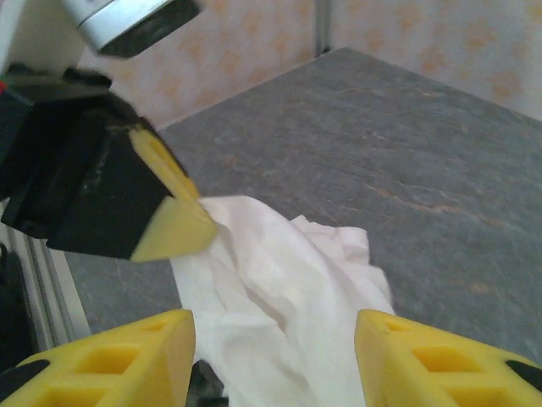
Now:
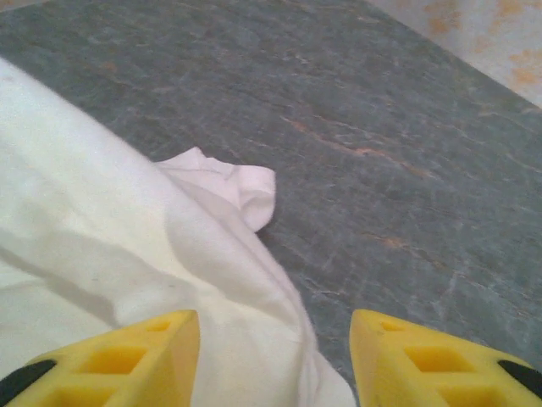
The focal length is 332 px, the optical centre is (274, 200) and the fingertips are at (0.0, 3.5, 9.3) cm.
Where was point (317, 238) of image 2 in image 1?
[407, 284]
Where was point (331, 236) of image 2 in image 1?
[420, 282]
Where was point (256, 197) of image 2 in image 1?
[355, 251]
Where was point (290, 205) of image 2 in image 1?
[382, 257]
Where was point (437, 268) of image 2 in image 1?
[526, 310]
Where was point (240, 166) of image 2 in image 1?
[339, 228]
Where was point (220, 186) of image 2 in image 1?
[328, 244]
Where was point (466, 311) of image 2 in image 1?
out of view
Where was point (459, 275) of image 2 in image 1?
out of view
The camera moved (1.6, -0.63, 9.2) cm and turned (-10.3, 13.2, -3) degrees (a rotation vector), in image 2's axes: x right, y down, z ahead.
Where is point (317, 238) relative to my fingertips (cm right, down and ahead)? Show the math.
Same point in image 1: (407, 284)
Lens distortion: small
Without the rotation = (407, 284) rotated by (10.3, -13.2, 3) degrees = (319, 224)
Shift in y = 224 − 238 = -14 px
Pixels from centre = 224 − 200 = 24 px
Depth = (focal length × move down − pixels from centre × move ahead) ÷ shift = (332 × (-0.63) − 24 × 9.2) ÷ (-14) = (-209.16 − 220.8) ÷ (-14) = -429.96 ÷ (-14) = 30.7 cm
Right of the camera = (x − centre x) × depth ÷ focal length = (317 − 274) × 30.7 ÷ 332 = 4.0 cm
Down from the camera = (y − centre y) × depth ÷ focal length = (238 − 200) × 30.7 ÷ 332 = 3.5 cm
From the fingertips = (right, down, depth) − fingertips = (4.0, 3.5, 30.7) − (0.0, 3.5, 9.3) = (4.0, 0.0, 21.4) cm
Is that point where the fingertips would close? no
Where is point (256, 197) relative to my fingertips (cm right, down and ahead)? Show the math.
Same point in image 1: (355, 251)
Lens distortion: small, but there's too little parallax to triangulate reliably
Estimated depth ≈ 27.0 cm
Right of the camera = (x − centre x) × depth ÷ focal length = (256 − 274) × 27.0 ÷ 332 = -1.5 cm
Down from the camera = (y − centre y) × depth ÷ focal length = (197 − 200) × 27.0 ÷ 332 = -0.2 cm
From the fingertips = (right, down, depth) − fingertips = (-1.5, -0.2, 27.0) − (0.0, 3.5, 9.3) = (-1.5, -3.7, 17.7) cm
Is that point where the fingertips would close? no
